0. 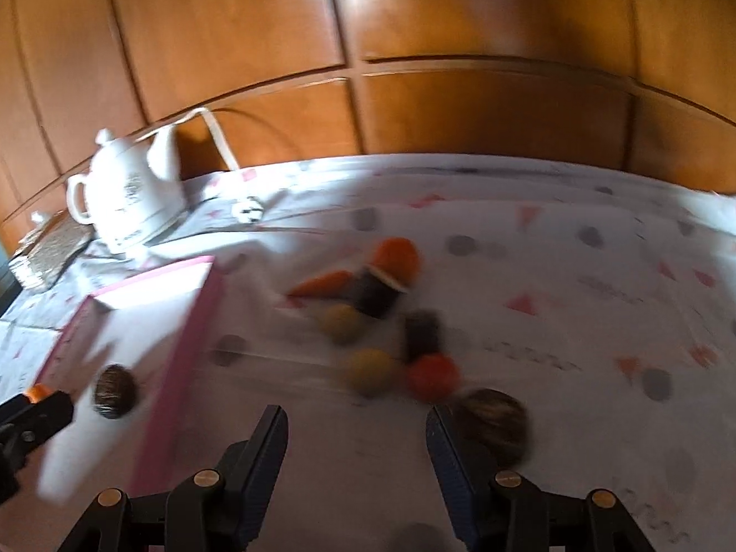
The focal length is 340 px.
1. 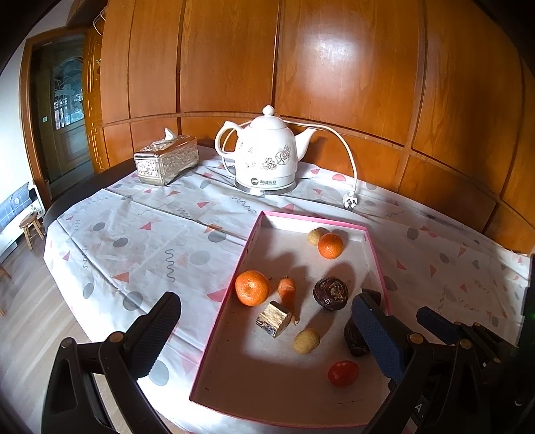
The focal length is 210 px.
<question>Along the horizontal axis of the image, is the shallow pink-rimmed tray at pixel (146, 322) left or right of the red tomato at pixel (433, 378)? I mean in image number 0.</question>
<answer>Left.</answer>
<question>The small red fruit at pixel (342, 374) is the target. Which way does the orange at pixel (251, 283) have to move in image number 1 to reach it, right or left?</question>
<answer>Right.</answer>
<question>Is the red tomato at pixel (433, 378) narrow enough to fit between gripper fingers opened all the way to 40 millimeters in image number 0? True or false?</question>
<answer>True.</answer>
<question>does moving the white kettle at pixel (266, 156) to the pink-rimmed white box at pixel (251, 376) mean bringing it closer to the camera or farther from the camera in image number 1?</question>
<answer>Closer.</answer>
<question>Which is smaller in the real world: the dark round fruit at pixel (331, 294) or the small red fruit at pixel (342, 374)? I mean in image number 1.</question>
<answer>The small red fruit.</answer>
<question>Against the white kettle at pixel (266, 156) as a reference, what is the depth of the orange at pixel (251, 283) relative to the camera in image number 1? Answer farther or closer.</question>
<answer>Closer.</answer>
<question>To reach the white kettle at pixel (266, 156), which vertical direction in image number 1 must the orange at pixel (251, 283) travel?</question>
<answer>Up.</answer>
